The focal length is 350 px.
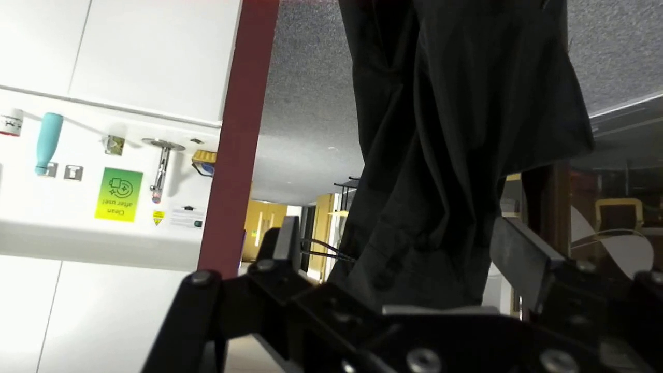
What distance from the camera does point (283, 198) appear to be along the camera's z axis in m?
10.768

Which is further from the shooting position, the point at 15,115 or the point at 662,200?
the point at 662,200

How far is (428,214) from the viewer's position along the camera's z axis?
27.2 centimetres

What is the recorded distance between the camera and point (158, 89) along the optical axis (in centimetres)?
153.9

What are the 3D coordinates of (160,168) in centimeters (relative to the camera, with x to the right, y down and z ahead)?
(-92.0, -9.7, 197.3)

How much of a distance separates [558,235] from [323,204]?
9778 mm

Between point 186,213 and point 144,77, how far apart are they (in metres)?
0.807

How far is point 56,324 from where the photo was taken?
159.6 cm

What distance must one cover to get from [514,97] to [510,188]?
407.7 cm

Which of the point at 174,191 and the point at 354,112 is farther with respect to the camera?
the point at 354,112

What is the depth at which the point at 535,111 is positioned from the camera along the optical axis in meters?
0.274

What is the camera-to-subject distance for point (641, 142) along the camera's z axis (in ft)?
11.057

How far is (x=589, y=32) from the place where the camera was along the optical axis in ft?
6.362

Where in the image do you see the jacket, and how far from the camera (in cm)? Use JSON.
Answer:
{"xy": [440, 129], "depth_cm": 26.3}

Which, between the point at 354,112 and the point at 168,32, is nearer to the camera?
the point at 168,32

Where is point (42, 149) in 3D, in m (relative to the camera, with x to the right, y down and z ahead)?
(-1.204, -0.153, 1.505)

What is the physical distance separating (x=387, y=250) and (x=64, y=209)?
2.199 meters

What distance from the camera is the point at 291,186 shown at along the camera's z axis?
8866 millimetres
